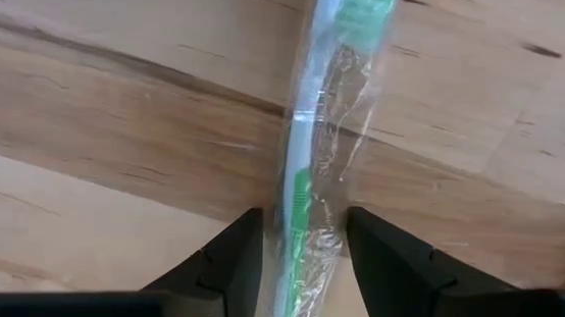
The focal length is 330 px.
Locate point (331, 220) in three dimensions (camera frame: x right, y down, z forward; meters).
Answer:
(0.016, 0.021, 0.109)

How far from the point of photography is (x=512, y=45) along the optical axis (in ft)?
0.285

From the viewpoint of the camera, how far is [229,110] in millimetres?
94

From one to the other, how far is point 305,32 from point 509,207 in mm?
86

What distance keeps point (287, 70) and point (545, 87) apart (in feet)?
0.235

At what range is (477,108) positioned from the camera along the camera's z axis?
0.094 metres

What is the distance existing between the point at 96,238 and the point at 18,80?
0.180ft

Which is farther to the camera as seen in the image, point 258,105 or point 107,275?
point 107,275

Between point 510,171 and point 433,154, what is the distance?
0.026 m

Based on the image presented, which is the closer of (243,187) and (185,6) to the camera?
(185,6)

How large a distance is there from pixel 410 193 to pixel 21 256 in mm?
137

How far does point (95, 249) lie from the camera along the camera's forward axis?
115 millimetres

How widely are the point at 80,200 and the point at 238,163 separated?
54 millimetres

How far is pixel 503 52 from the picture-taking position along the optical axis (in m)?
0.088

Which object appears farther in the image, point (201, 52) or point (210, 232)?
point (210, 232)

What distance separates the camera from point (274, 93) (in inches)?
3.63

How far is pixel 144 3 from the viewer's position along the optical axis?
8.3 centimetres

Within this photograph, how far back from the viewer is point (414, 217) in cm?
10.9

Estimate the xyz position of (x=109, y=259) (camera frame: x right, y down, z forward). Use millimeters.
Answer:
(-62, 36, 117)

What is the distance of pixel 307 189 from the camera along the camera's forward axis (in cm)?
10.1

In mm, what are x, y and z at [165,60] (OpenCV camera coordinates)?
(-31, -26, 89)
